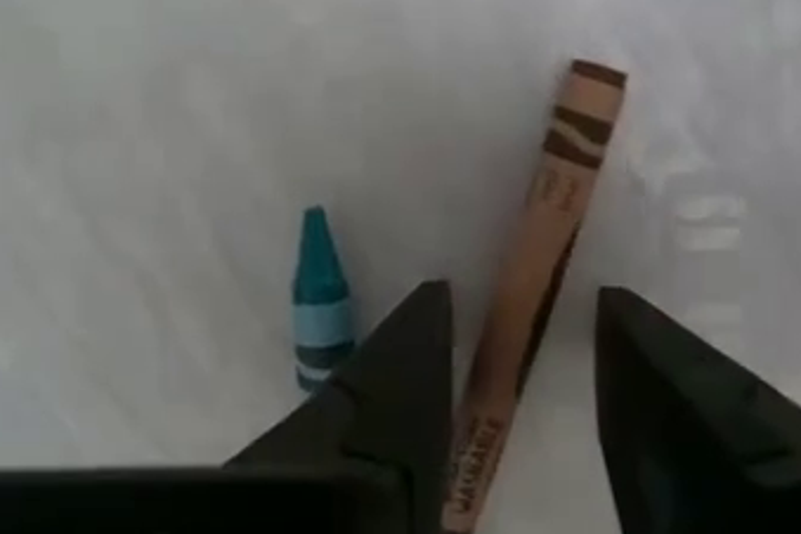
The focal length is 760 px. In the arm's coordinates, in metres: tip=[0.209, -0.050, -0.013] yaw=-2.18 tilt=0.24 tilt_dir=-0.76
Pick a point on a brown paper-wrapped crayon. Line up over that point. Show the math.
Brown paper-wrapped crayon: pixel (539, 263)
Where the gripper would land: (523, 321)
Offset right in the picture ≈ 0.000 m
Offset up in the picture ≈ 0.012 m
Picture right, in the arm's axes = (cos(yaw), sin(yaw)) = (cos(-2.18), sin(-2.18)) = (-0.572, -0.820)
Picture up, in the arm's axes = (-sin(yaw), cos(yaw)) = (0.820, -0.572)
Move = offset right * picture right + offset up * picture up = 0.000 * (-0.572, -0.820) + 0.012 * (0.820, -0.572) = (0.010, -0.007) m
New position = tip + move = (0.209, -0.050) + (0.010, -0.007) = (0.219, -0.057) m
Distance to move = sqrt(0.010^2 + (-0.007)^2) = 0.012 m
Lined up before moving (within 0.02 m)? 0.012 < 0.02, so yes
